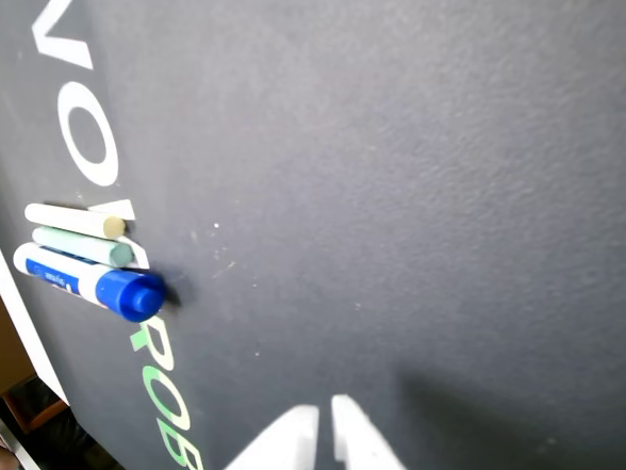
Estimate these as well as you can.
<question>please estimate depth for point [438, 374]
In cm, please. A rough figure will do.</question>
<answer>9 centimeters</answer>
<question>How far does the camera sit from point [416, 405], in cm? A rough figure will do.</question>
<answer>9 centimeters</answer>
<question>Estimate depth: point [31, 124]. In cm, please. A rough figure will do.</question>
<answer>17 centimeters</answer>
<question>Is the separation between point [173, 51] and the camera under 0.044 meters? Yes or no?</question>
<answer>No</answer>
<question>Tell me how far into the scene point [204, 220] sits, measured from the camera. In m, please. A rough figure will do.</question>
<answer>0.12 meters</answer>
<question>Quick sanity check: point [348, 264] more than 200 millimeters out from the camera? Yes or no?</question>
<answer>No</answer>
